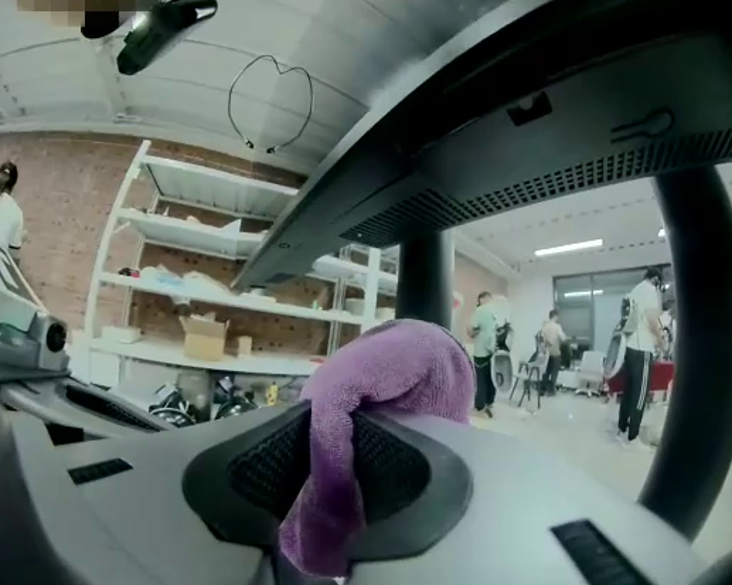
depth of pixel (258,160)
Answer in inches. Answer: Close to 75.9 in.
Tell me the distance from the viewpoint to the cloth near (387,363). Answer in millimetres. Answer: Approximately 98 mm.
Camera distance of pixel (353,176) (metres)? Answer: That's 0.084 m.
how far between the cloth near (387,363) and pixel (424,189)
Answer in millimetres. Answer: Best guess: 81 mm.
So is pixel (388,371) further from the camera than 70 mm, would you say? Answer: Yes
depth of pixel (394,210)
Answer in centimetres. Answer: Its depth is about 11.1 cm.
